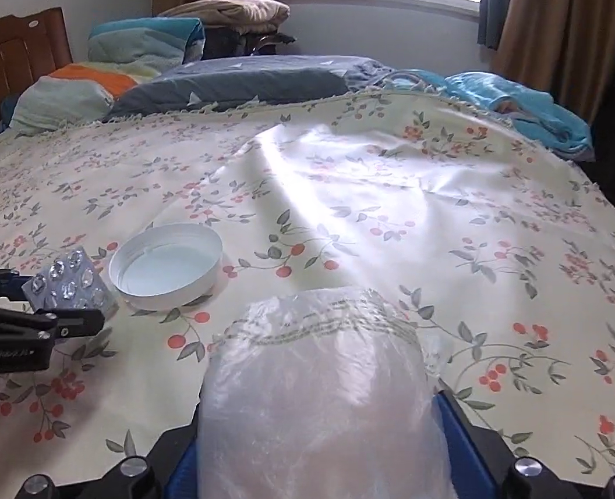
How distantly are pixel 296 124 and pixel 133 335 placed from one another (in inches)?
18.55

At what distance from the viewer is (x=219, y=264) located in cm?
24.7

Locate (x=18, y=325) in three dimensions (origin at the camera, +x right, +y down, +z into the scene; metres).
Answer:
(-0.154, 0.032, 0.141)

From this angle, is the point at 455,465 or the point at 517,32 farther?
the point at 517,32

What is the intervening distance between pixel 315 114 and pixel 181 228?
39.8cm

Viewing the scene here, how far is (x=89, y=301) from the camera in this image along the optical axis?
21.5 cm

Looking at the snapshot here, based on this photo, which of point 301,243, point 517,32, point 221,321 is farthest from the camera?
point 517,32

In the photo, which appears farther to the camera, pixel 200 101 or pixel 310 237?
pixel 200 101

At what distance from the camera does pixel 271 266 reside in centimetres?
26.8

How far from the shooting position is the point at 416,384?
0.104 meters

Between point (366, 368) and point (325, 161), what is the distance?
1.214ft

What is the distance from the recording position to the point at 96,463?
138 mm

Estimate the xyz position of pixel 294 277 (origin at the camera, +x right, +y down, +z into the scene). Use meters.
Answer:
(-0.009, 0.020, 0.256)

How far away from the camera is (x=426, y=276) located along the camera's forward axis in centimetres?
26.0

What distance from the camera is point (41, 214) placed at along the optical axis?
38.2cm

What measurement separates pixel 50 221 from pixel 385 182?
1.326ft

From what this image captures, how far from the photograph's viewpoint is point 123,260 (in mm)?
255

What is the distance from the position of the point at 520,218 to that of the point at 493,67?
1.444m

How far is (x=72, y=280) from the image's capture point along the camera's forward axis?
0.212 meters

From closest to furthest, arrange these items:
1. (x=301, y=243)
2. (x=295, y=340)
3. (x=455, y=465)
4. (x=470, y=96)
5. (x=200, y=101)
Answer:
1. (x=455, y=465)
2. (x=295, y=340)
3. (x=301, y=243)
4. (x=470, y=96)
5. (x=200, y=101)

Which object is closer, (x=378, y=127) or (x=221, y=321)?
(x=221, y=321)

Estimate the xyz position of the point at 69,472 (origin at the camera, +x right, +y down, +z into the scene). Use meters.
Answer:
(-0.130, 0.110, 0.131)

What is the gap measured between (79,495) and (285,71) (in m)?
0.747
